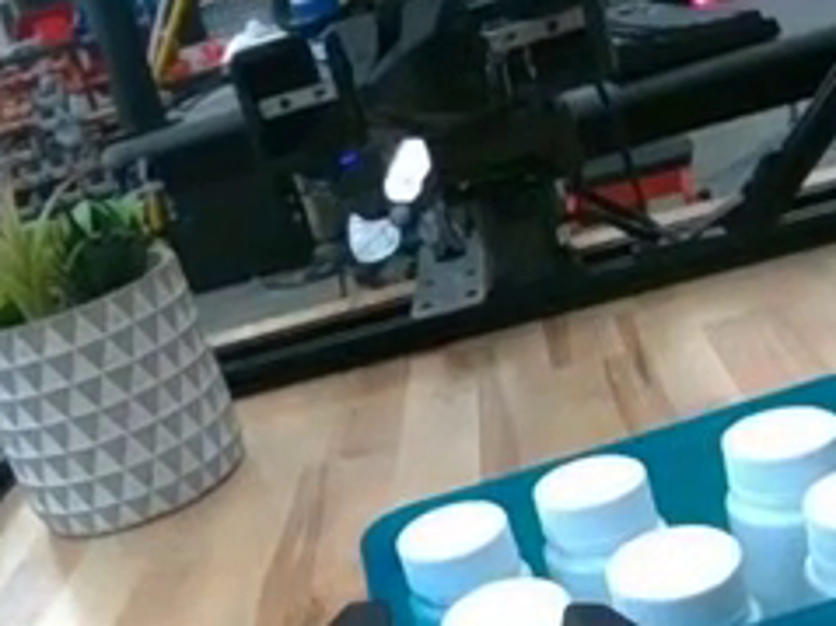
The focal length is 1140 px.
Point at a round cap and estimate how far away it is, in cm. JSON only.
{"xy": [456, 543], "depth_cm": 27.8}
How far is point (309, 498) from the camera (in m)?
0.47
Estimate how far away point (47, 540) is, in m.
0.51
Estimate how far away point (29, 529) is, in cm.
52.6
